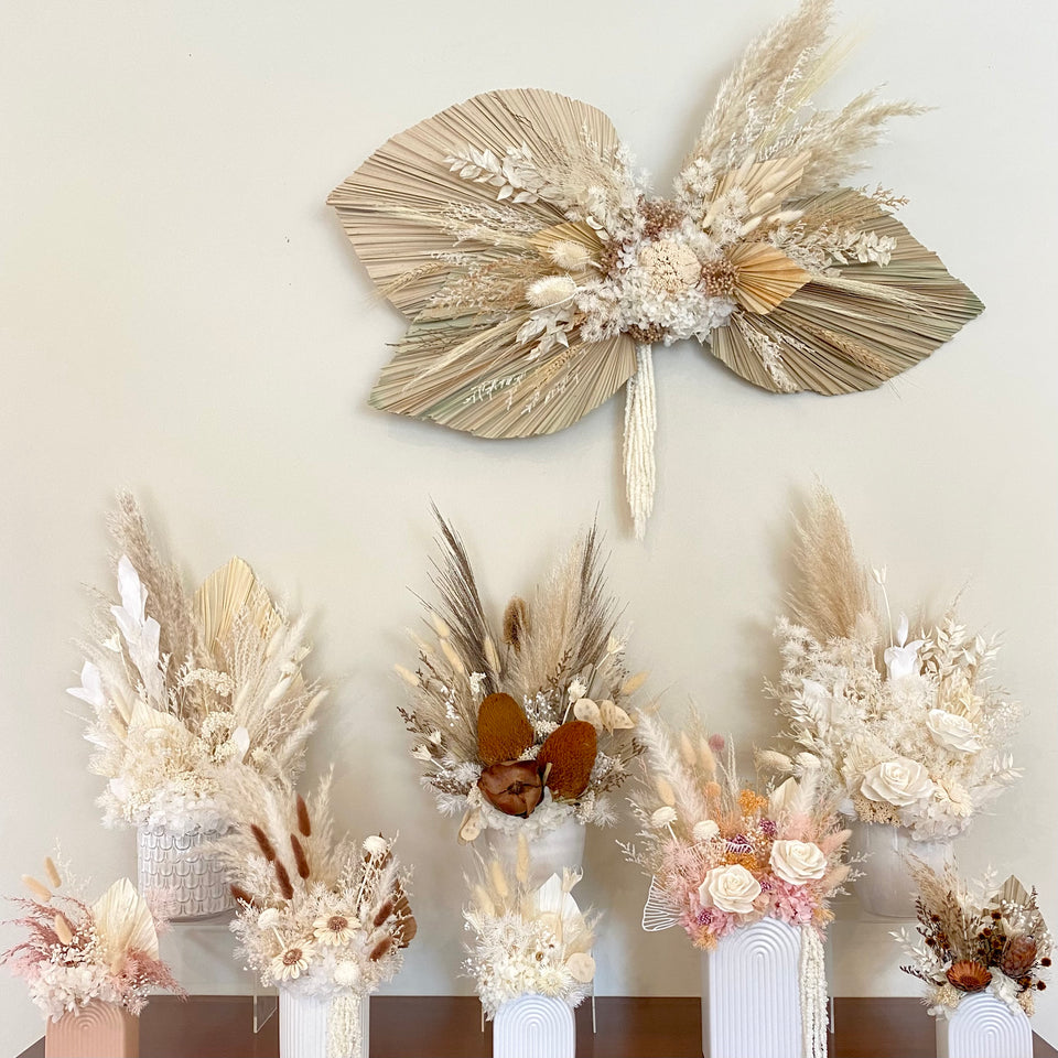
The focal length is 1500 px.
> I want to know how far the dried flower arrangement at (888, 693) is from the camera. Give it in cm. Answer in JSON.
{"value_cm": 207.0}
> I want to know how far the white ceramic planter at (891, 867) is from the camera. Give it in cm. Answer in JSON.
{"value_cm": 205.0}
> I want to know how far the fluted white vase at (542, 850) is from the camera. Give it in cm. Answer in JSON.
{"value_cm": 206.3}
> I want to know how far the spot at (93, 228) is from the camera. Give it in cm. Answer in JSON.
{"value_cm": 237.3}
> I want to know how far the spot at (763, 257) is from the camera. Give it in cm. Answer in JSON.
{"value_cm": 219.4}
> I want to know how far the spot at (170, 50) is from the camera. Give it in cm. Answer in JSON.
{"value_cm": 237.5}
